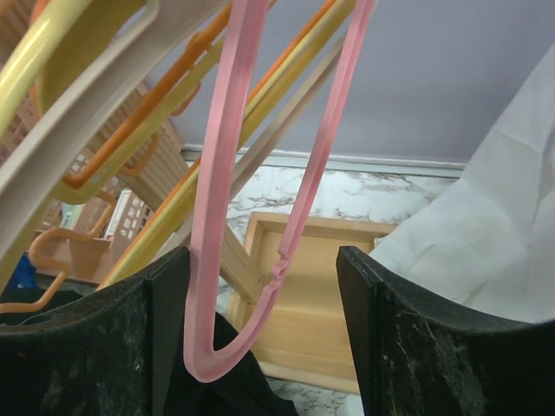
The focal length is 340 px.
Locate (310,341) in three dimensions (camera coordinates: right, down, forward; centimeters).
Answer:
(4.7, 19.5, 50.5)

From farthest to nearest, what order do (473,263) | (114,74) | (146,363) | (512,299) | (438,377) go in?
(473,263) → (512,299) → (114,74) → (146,363) → (438,377)

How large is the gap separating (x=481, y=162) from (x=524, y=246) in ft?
0.426

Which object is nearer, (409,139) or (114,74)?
(114,74)

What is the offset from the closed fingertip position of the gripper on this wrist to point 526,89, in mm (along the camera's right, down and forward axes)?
(276, -149, 217)

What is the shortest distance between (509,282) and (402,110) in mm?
282

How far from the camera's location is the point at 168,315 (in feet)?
0.379

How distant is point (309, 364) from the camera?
1.601 feet

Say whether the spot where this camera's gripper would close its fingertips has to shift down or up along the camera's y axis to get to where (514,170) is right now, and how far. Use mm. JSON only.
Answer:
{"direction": "up", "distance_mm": 65}

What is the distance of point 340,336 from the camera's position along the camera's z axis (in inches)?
19.70

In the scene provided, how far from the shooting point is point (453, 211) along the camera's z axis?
493 millimetres

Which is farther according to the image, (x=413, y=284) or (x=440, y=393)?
(x=413, y=284)

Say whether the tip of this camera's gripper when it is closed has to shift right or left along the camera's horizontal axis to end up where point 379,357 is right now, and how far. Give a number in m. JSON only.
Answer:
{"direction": "right", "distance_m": 0.034}

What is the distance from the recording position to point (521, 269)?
39.7 cm

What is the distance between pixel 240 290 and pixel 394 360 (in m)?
0.406

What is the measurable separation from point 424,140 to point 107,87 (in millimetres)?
555

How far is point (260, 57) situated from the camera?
49.3 centimetres

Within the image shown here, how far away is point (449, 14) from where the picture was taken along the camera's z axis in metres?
0.384

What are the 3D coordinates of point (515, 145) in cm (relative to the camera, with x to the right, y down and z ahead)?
(27.4, -7.5, 39.1)

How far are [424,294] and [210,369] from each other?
0.127 m

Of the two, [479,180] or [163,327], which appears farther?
[479,180]

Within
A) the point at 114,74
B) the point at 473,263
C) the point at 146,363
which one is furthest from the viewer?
the point at 473,263

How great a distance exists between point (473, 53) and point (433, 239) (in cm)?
24.4

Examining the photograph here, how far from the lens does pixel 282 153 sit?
672mm

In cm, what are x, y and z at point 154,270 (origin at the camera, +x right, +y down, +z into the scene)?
(-4.0, 2.0, 11.1)

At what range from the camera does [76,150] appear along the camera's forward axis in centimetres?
11.8

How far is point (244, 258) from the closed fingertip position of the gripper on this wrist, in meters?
0.307
